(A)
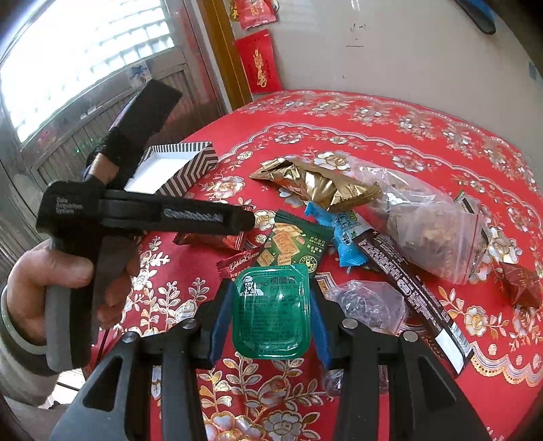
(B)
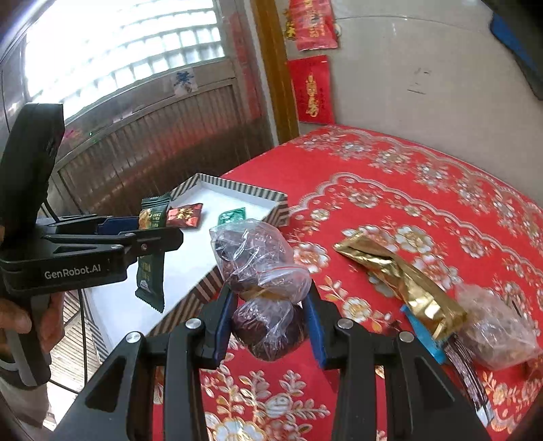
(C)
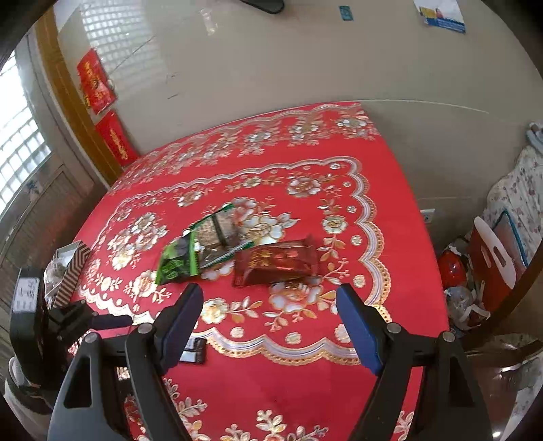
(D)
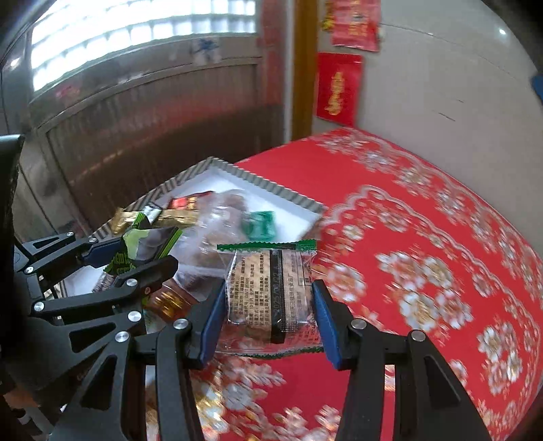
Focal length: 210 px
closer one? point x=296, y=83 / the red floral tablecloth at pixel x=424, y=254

red floral tablecloth at pixel x=424, y=254

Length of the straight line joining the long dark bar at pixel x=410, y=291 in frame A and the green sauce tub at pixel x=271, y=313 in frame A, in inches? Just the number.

3.8

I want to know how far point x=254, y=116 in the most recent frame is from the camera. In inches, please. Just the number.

23.5

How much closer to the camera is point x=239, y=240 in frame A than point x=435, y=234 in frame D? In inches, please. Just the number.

2.9

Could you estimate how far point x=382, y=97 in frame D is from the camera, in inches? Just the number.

18.3

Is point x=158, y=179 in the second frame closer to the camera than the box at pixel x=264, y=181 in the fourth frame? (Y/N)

N

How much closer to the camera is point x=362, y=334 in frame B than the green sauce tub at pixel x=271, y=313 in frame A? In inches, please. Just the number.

1.5

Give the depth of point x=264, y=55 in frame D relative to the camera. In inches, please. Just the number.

18.5

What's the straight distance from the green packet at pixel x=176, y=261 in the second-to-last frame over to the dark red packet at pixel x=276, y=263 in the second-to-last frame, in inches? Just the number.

4.5

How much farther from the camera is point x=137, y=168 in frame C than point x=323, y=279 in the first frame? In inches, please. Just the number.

17.2

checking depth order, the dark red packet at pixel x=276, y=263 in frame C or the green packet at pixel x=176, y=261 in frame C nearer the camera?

dark red packet

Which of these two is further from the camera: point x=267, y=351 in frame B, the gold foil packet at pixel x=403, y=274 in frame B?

gold foil packet at pixel x=403, y=274 in frame B

